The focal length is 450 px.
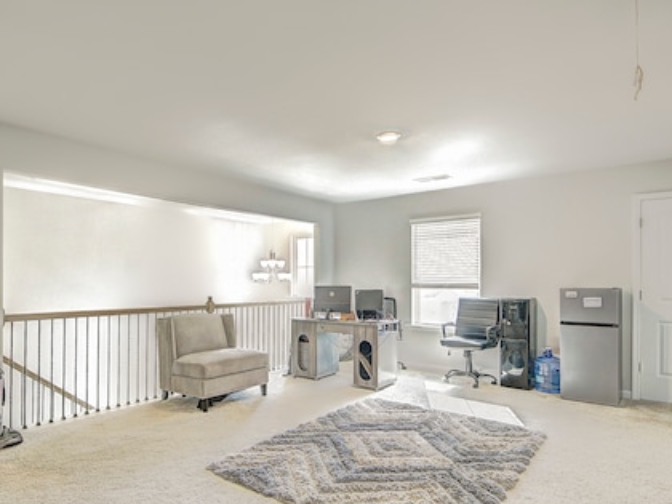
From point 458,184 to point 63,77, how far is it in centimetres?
479

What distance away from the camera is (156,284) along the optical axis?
6828 mm

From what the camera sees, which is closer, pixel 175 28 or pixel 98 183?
pixel 175 28

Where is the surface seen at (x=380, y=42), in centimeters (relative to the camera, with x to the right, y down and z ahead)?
(21, -110, 248)

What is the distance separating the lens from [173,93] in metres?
2.99

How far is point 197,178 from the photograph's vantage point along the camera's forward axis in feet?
16.4

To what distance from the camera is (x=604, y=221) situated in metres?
5.49

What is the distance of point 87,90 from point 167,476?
2.61 m

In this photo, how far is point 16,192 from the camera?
17.3 ft

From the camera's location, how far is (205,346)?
4695 mm

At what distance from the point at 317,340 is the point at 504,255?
262 centimetres

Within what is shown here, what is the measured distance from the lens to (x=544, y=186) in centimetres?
582

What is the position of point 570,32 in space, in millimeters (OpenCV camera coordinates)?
(1162, -1100, 2507)

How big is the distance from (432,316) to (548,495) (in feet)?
12.6

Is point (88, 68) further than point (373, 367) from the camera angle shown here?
No

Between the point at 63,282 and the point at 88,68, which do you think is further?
the point at 63,282

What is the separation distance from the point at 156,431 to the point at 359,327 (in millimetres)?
2702

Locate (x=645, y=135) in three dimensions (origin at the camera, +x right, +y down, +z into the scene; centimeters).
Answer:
(265, -100, 433)

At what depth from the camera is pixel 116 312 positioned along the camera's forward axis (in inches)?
169

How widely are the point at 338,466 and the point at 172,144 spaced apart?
10.1 feet

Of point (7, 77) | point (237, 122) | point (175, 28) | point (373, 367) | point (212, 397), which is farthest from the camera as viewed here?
point (373, 367)

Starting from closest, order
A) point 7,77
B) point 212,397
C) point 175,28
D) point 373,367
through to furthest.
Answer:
point 175,28
point 7,77
point 212,397
point 373,367

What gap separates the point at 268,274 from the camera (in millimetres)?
8141
